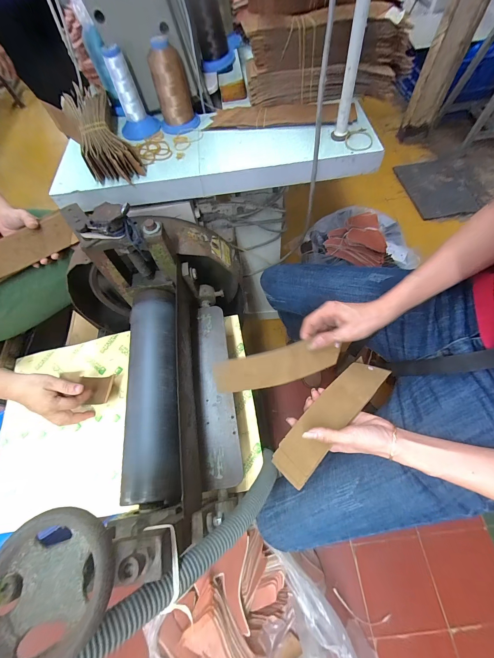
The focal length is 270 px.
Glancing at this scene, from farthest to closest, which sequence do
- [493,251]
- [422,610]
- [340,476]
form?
[422,610], [340,476], [493,251]

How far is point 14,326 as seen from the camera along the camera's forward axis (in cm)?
58.9

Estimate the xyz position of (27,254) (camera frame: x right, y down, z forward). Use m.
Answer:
(-0.420, -0.142, 0.515)

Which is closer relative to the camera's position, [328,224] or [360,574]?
[360,574]

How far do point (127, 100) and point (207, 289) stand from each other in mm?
334

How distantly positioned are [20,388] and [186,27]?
2.147 feet

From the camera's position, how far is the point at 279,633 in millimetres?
714

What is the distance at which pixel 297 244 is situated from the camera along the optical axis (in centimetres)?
110.7

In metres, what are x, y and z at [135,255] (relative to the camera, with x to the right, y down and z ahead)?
(-0.166, -0.110, 0.401)

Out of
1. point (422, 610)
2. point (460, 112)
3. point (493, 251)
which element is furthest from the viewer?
point (460, 112)

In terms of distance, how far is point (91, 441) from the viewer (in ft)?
1.678

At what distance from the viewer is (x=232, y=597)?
1.980 ft

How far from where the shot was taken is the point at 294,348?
40.1 centimetres

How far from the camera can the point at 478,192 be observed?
4.356 feet

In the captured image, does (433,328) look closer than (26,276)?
Yes

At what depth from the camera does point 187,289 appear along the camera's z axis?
49.2 cm

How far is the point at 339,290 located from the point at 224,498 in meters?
0.412

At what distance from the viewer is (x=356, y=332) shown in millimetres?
402

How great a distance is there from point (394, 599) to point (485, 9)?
216.0 cm

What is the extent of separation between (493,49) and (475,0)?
0.323m

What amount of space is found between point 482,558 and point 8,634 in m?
1.099

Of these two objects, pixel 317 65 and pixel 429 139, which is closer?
pixel 317 65

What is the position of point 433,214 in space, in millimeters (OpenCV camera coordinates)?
(928, -571, 1337)
